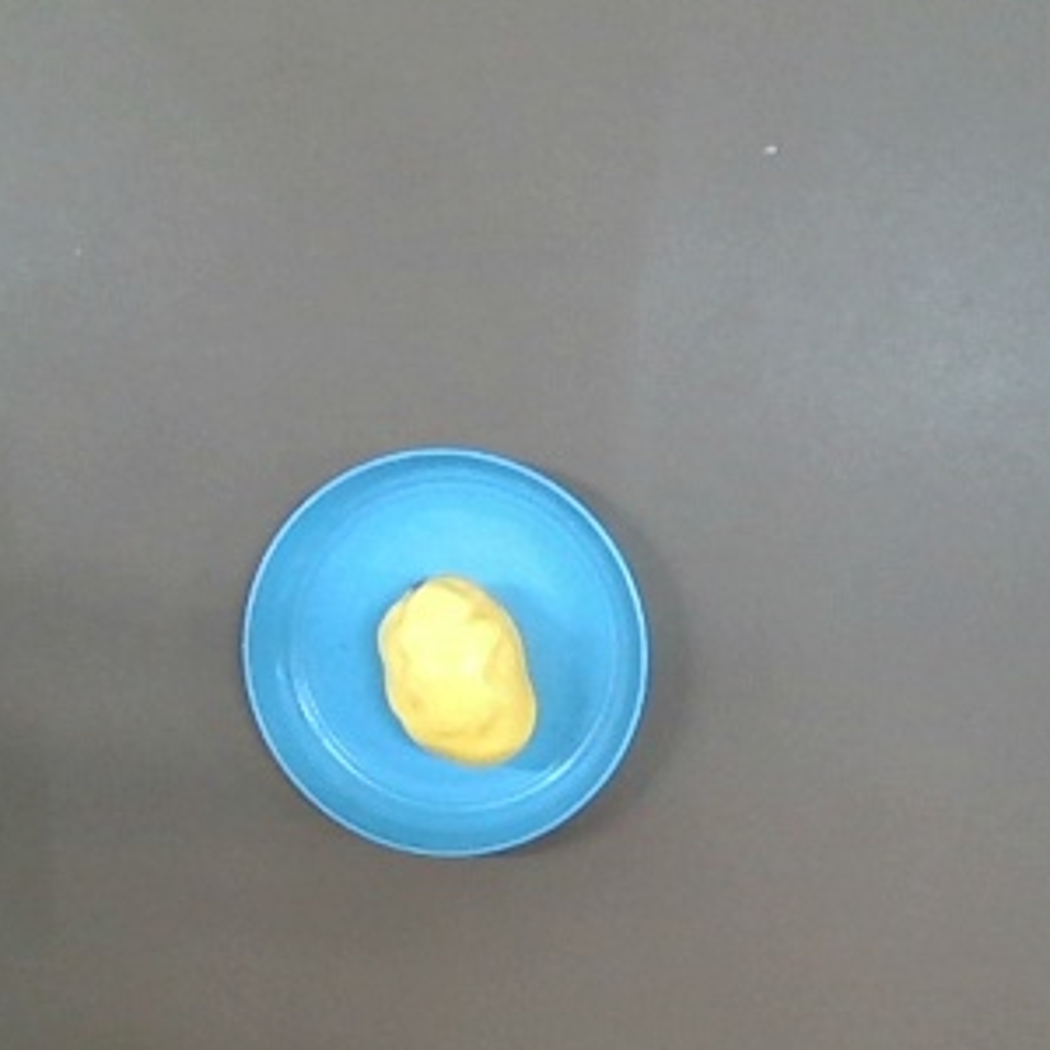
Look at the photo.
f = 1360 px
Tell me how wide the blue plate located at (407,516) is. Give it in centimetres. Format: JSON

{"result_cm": 20}

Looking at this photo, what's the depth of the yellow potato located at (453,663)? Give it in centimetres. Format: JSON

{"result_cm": 62}

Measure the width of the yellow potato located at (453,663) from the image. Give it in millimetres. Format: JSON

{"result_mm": 67}

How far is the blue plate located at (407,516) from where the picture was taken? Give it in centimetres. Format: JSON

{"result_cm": 66}

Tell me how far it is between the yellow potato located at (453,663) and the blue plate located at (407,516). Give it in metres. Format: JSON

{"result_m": 0.09}

